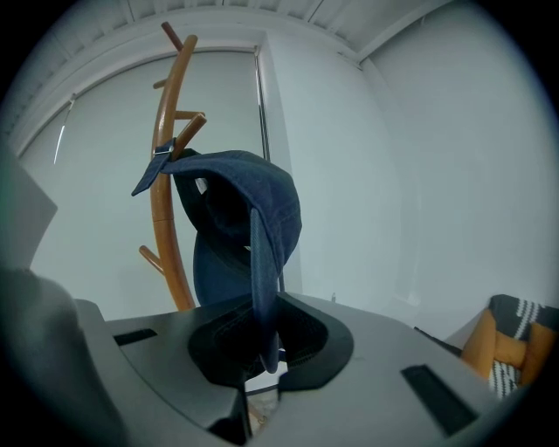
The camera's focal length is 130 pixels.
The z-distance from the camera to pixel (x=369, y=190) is 0.664 m.
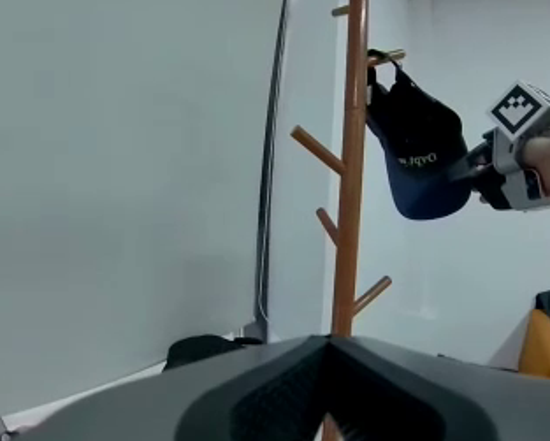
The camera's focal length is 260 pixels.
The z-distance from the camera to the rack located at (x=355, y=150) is 0.350 m.
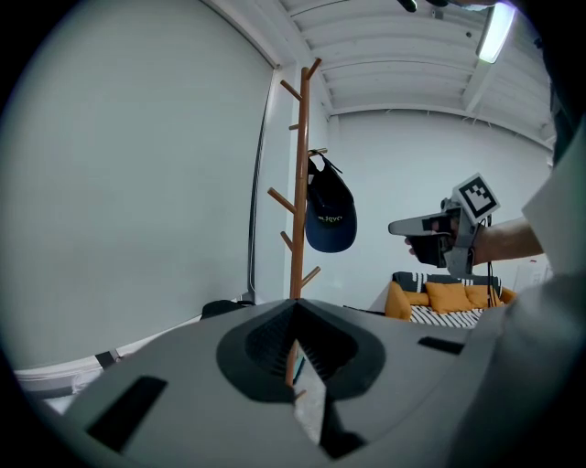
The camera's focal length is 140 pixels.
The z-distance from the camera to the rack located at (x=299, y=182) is 0.362 m.
